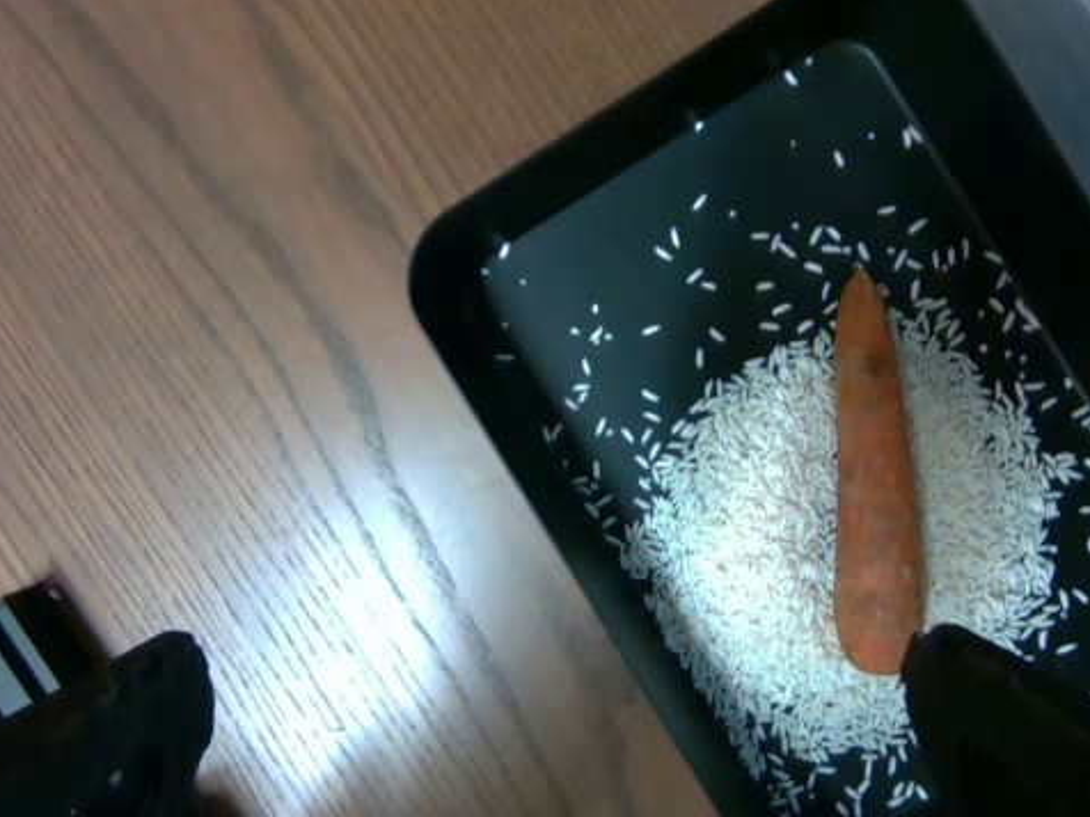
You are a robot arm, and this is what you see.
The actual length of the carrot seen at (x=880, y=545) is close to 124 millimeters.
